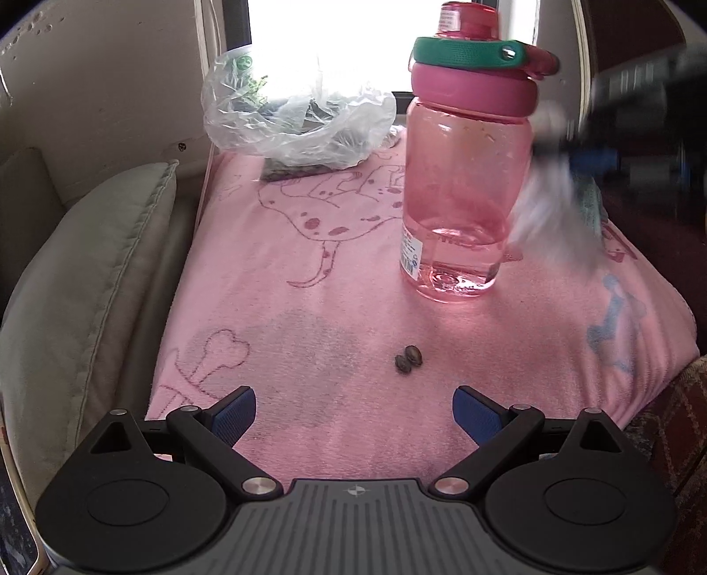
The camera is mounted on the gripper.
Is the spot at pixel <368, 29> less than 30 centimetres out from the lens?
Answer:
No
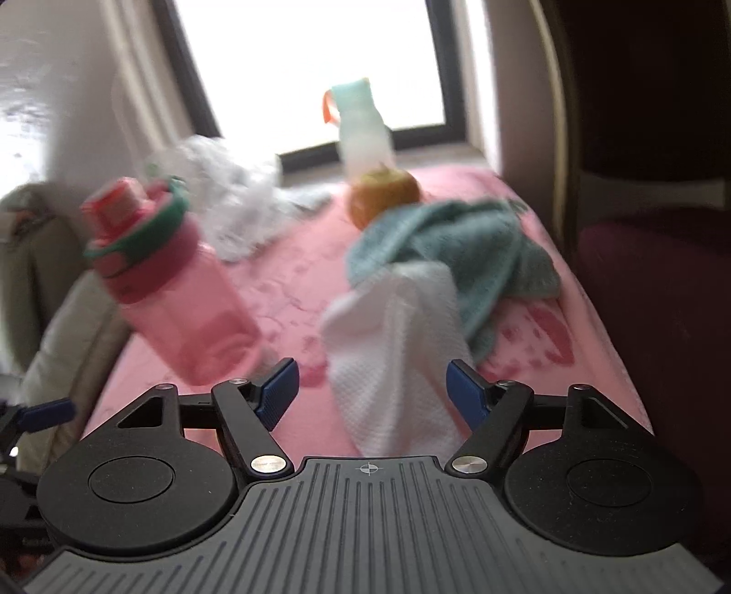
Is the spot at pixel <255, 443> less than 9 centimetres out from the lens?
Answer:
Yes
